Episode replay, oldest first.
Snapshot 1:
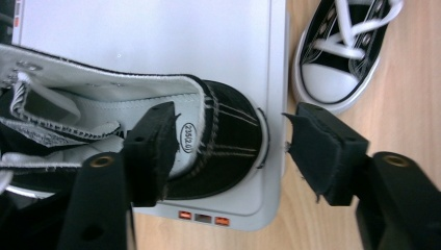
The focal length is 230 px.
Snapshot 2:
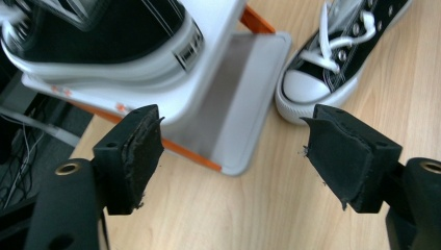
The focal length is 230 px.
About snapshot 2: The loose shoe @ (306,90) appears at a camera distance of 27.0 centimeters.
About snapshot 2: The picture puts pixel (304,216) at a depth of 25.3 centimeters.
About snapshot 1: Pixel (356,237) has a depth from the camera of 27.2 centimeters.
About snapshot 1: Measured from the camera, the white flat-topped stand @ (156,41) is 18.6 centimeters away.
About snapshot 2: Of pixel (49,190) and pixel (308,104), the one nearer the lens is pixel (49,190).
